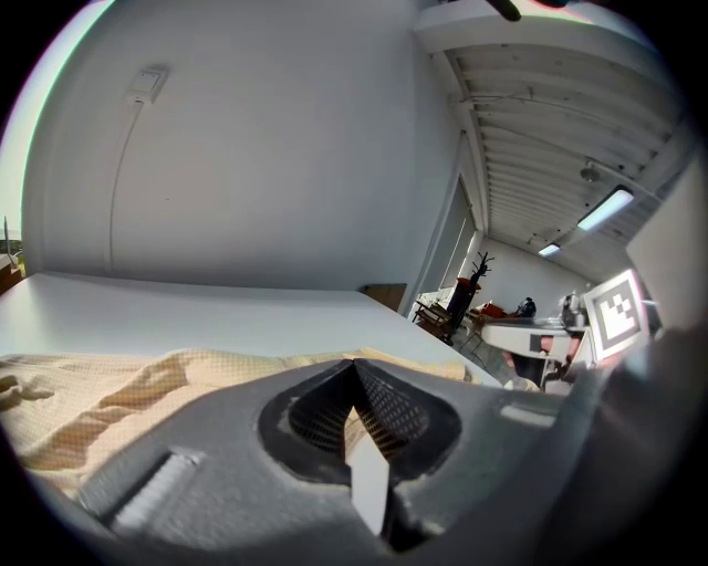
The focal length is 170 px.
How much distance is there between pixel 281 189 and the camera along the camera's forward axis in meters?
0.48

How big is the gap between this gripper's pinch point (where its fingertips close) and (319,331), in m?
0.28

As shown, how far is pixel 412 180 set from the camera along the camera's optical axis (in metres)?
0.94

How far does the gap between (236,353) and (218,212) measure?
1.311 ft

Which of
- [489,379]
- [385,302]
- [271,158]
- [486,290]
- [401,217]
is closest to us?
[489,379]

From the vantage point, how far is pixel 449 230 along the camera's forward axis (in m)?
2.37

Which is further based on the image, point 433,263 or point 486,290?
point 486,290

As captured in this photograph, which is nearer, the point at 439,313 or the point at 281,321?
the point at 281,321

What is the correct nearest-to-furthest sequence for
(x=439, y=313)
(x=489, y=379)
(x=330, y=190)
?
(x=489, y=379) < (x=330, y=190) < (x=439, y=313)

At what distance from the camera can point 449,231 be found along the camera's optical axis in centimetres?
239.6

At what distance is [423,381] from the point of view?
0.216 feet

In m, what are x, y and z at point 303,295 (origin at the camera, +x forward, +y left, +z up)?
(0.518, 0.159, -0.052)

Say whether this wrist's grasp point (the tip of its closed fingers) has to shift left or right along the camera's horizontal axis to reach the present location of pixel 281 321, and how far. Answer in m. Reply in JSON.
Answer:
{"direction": "left", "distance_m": 0.171}

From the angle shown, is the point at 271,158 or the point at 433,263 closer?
the point at 271,158

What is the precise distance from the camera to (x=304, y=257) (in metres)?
0.64

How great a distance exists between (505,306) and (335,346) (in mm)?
5757

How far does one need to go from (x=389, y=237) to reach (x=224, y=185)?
2.846 feet

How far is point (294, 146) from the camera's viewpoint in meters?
0.45

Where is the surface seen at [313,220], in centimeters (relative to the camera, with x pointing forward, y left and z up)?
(60.9, 15.3, 22.5)

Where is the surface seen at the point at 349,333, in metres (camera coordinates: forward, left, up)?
(0.389, 0.011, -0.130)

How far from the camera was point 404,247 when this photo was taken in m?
1.18

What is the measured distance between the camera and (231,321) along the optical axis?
0.29 m

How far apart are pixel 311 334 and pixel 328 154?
0.61m

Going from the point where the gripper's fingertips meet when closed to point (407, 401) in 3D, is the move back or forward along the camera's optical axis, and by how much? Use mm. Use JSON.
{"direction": "back", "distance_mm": 52}

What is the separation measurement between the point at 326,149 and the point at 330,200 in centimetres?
19.5

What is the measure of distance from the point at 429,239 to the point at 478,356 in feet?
10.01

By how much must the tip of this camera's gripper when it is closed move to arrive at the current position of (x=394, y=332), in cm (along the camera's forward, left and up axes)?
(34.3, -10.7, -9.6)
